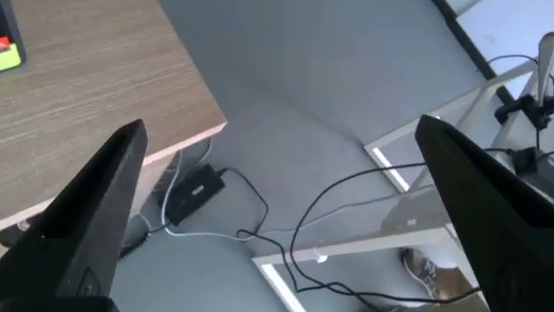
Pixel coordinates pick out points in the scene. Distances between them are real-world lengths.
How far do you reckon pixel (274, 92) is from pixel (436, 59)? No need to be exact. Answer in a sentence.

The vector from pixel (274, 92) to pixel (436, 59) has a length of 121 cm.

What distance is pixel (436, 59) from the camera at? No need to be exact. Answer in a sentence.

In this image, the depth of pixel (436, 59) is roughly 213 cm.

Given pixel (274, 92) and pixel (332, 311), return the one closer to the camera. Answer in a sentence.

Between pixel (274, 92) and pixel (332, 311), the one more in the foreground is pixel (332, 311).

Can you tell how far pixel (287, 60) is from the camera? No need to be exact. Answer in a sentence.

The distance between the lens and pixel (287, 60) is 157 cm.

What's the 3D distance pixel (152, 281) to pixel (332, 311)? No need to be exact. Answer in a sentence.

Taking depth into account, pixel (152, 281) and pixel (332, 311) are 63 cm apart.

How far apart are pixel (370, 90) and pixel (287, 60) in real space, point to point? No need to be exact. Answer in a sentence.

As the crow flies, pixel (370, 90) to pixel (287, 60) is 47 cm.

